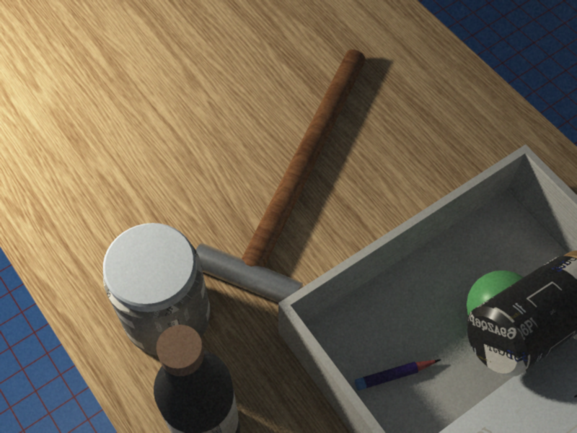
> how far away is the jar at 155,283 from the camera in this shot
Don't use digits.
Six hundred fifty-seven millimetres.
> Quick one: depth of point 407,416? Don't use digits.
Seven hundred twenty-five millimetres.
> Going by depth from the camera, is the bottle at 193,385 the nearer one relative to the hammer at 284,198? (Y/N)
Y.
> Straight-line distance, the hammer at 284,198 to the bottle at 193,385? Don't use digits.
Three hundred one millimetres.
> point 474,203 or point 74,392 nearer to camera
Point 474,203.
